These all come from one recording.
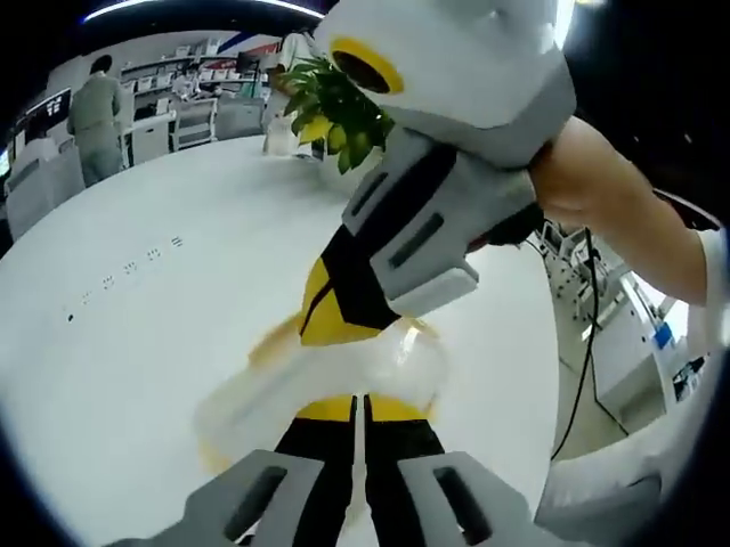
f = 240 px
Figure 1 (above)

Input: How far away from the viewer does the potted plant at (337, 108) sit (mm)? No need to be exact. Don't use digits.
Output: three hundred forty-seven millimetres
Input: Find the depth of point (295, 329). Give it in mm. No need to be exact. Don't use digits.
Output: two hundred thirty-nine millimetres
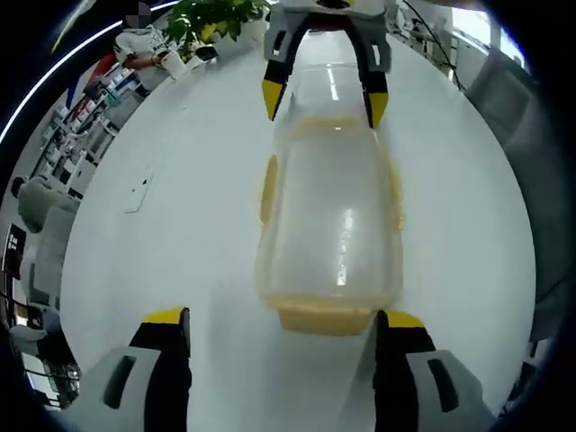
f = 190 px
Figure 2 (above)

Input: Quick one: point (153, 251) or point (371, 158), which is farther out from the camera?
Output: point (153, 251)
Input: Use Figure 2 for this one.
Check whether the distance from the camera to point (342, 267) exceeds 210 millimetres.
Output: no
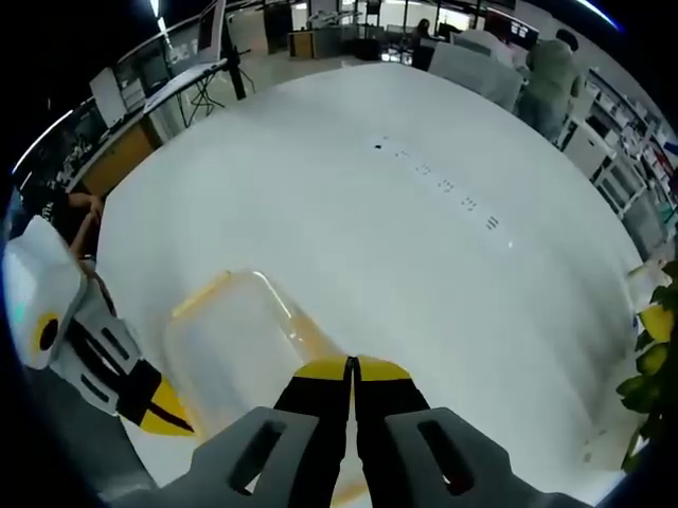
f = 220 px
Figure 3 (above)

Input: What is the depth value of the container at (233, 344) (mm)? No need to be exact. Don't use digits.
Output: one hundred ninety-two millimetres
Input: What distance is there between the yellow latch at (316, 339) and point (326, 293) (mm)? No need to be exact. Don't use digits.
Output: forty-six millimetres
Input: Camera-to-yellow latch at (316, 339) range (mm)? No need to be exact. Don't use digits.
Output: one hundred ninety-seven millimetres
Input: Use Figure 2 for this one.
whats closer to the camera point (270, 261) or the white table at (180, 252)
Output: point (270, 261)
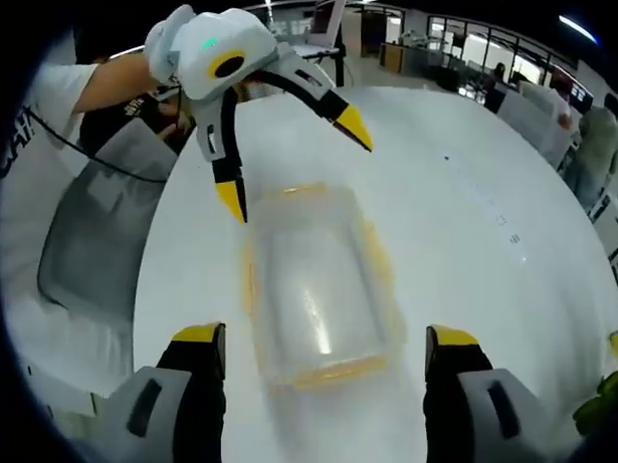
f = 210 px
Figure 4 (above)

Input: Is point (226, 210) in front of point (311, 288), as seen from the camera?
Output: no
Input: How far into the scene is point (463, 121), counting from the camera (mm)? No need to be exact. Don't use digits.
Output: four hundred seventy-three millimetres
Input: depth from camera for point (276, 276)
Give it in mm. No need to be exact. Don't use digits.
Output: two hundred thirty-eight millimetres
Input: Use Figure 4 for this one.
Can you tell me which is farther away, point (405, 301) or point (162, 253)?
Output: point (162, 253)
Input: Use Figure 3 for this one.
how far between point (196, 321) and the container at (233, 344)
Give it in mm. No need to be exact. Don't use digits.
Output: fifty-seven millimetres
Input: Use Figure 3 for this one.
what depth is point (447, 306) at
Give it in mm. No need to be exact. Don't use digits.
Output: two hundred eight millimetres
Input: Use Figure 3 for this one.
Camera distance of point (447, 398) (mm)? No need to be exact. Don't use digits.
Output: one hundred sixty-five millimetres
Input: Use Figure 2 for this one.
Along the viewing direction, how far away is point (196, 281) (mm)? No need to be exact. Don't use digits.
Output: one hundred sixty millimetres
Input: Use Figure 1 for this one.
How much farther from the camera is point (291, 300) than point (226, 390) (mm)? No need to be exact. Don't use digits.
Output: ninety-three millimetres
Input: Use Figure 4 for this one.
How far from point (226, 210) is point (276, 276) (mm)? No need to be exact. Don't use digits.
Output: one hundred forty-two millimetres
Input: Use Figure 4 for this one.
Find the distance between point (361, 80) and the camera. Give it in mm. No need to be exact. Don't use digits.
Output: two thousand nine hundred twenty-nine millimetres
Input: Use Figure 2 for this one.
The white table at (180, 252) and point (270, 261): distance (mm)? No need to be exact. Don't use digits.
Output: one hundred one millimetres
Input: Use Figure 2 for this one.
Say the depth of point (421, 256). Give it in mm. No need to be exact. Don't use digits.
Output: one hundred nineteen millimetres
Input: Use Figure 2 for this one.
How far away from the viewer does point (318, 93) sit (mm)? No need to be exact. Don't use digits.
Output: two hundred twenty-five millimetres
